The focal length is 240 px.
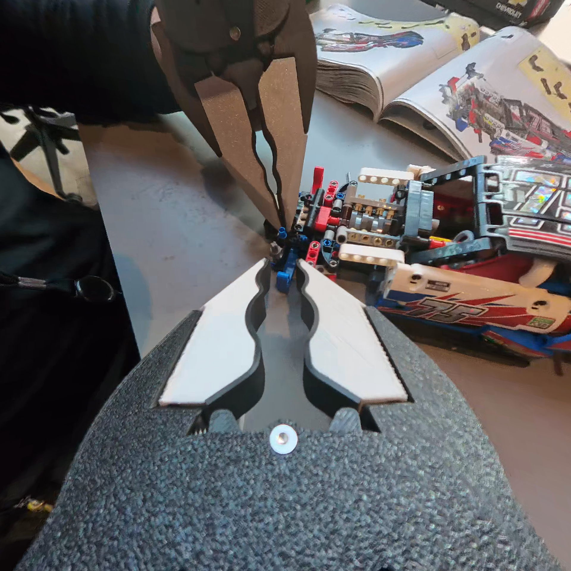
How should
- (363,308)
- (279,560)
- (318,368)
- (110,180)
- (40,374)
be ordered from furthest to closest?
(110,180) → (40,374) → (363,308) → (318,368) → (279,560)

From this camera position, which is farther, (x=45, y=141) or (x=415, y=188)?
(x=45, y=141)

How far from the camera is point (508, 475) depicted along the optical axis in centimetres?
13.5

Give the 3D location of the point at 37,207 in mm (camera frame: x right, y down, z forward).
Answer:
(-220, -69, 212)

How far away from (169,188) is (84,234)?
9.1cm

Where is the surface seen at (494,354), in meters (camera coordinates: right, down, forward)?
(0.138, 0.045, 0.159)

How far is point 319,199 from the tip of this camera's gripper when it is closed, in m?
0.067

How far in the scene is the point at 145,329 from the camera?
178mm

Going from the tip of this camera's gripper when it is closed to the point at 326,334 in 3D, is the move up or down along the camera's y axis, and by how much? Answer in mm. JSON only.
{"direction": "down", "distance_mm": 31}

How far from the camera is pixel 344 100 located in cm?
29.1

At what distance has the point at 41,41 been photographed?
0.735ft

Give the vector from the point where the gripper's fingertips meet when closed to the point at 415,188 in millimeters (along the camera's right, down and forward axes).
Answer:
(88, -52, 9)

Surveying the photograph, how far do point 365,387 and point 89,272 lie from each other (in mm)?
253

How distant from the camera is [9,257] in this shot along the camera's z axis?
17.7cm

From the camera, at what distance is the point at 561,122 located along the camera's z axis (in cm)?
25.5

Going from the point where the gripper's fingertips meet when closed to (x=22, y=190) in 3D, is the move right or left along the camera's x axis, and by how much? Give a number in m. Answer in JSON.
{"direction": "left", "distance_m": 0.229}

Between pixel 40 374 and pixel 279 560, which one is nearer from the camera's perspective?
pixel 279 560

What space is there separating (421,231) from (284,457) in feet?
0.481

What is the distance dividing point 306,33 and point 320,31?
11.60 inches

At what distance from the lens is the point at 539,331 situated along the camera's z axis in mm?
136

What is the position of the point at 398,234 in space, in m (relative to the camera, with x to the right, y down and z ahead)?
(0.079, -0.036, 0.167)

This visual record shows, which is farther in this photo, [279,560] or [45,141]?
[45,141]

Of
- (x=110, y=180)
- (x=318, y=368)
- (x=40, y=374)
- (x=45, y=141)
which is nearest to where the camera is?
(x=318, y=368)

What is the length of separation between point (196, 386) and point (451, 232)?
215 mm

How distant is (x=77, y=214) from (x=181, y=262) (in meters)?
0.134

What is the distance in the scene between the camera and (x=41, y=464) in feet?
0.654

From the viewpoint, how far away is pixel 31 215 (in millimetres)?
203
